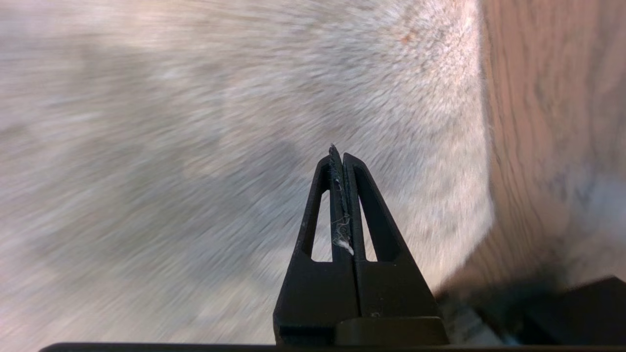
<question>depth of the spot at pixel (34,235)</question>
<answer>158 mm.</answer>
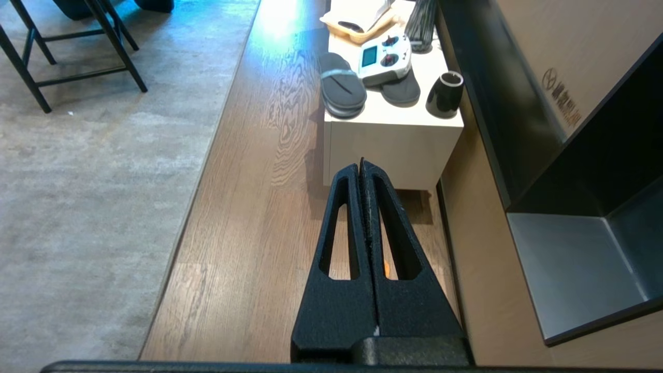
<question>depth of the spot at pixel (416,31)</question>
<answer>1081 mm.</answer>
